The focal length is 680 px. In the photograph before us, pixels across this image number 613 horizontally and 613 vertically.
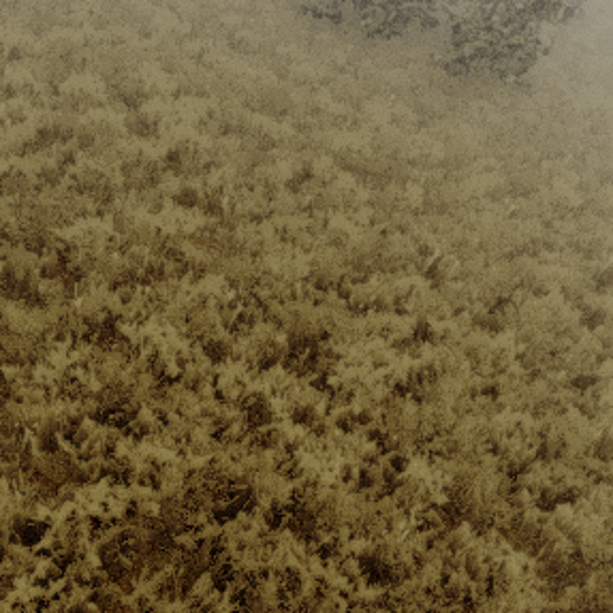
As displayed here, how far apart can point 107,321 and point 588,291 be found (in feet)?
19.1

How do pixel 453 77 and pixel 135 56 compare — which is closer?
pixel 135 56

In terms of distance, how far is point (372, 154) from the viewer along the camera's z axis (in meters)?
10.6

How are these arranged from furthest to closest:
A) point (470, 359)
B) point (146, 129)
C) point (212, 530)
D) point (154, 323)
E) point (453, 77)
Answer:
1. point (453, 77)
2. point (146, 129)
3. point (470, 359)
4. point (154, 323)
5. point (212, 530)

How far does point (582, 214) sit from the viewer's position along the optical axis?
33.4 feet

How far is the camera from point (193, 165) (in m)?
8.99

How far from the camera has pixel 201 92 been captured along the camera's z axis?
422 inches

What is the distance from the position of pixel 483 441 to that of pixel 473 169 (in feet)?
19.1

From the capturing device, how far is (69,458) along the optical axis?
541cm

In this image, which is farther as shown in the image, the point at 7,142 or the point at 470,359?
the point at 7,142

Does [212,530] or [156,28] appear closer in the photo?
[212,530]

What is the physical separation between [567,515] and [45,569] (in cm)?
409

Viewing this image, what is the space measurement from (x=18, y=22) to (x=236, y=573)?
9.78 m

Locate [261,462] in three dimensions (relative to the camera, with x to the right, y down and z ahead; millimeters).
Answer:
(-339, 1166, 5419)

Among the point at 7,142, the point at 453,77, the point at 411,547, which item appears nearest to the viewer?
the point at 411,547

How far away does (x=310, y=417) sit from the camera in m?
6.27

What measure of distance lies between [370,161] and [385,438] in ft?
17.4

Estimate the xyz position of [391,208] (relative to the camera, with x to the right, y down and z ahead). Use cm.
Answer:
(116, -136, 910)

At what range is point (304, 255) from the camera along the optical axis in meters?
7.45

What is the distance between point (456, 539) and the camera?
5602 mm

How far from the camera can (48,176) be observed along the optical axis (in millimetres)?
8218

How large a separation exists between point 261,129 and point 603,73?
434 inches

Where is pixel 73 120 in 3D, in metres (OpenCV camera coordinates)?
(-2.95, -2.40, 8.54)
